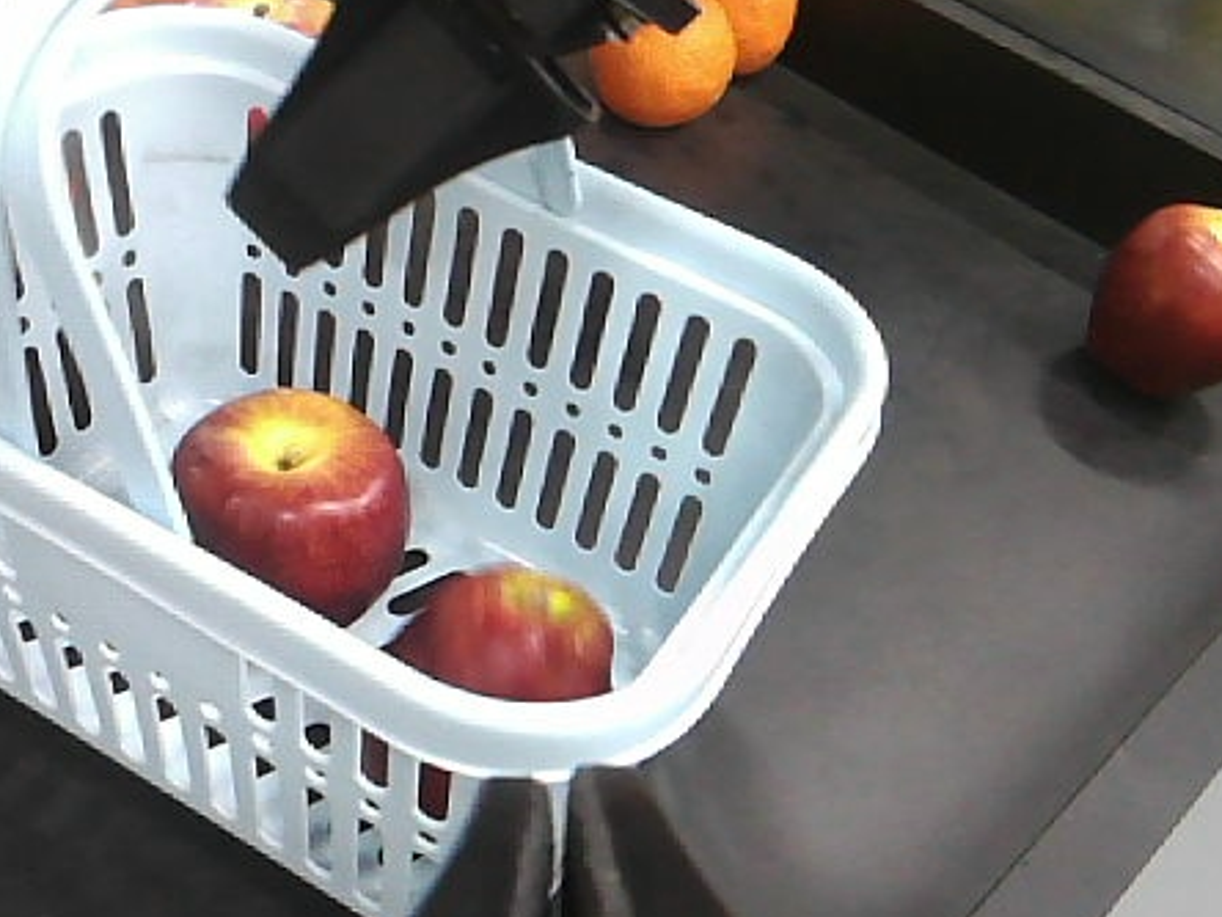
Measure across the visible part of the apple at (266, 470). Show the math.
True size ≈ 7.5 cm
Opposite edges: (190, 427), (404, 548)
Apparent size = sqrt((404 - 190)^2 + (548 - 427)^2) = 246 px
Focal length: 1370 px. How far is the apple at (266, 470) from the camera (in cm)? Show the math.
Distance from the camera = focal length * true size / apparent size = 1370 * 7.5 / 246 = 41.8 cm
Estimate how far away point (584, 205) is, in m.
0.405
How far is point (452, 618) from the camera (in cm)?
37.1
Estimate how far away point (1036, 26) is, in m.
0.743
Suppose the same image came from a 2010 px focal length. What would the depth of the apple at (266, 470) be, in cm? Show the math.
Distance from the camera = focal length * true size / apparent size = 2010 * 7.5 / 246 = 61.3 cm
